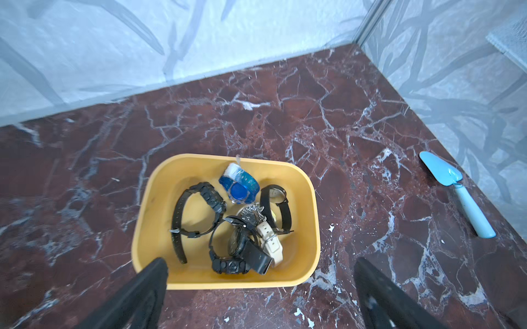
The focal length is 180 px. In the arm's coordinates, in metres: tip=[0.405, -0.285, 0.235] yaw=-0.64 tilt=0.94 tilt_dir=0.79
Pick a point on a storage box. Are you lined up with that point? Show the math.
Storage box: at (228, 280)
Where the gripper would land if it went straight down: (238, 263)
Offset right in the image ≈ -0.012 m
Offset up in the image ≈ -0.019 m
Image right, in the arm's axes = (cos(yaw), sin(yaw)) = (cos(-0.64), sin(-0.64)) = (0.802, -0.597)
Image up, in the arm's axes = (-sin(yaw), cos(yaw)) = (0.597, 0.802)
Move = offset right × image right + offset up × image up = -0.012 × (0.802, -0.597) + (-0.019) × (0.597, 0.802) = (-0.021, -0.008) m
Goal = tip + move = (0.405, -0.285) + (-0.021, -0.008) = (0.384, -0.293) m
Length of the move = √((-0.021)² + (-0.008)²) = 0.022 m
Lined up (within 0.02 m)? 0.022 ≥ 0.02, so no
